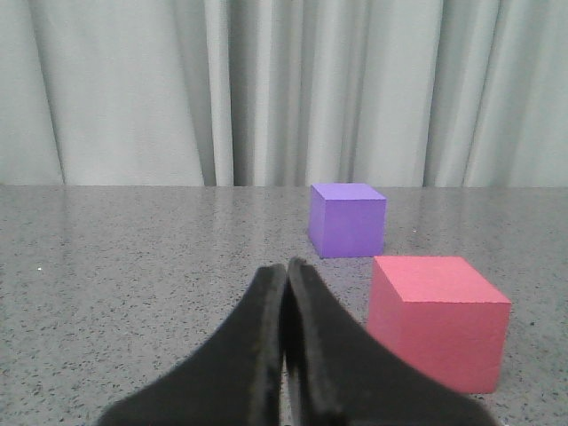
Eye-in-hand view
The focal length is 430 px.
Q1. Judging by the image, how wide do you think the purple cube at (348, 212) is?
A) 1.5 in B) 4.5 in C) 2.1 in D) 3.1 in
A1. D

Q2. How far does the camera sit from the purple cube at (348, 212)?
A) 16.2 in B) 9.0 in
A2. A

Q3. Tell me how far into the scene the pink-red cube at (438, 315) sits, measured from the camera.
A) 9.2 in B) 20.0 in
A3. A

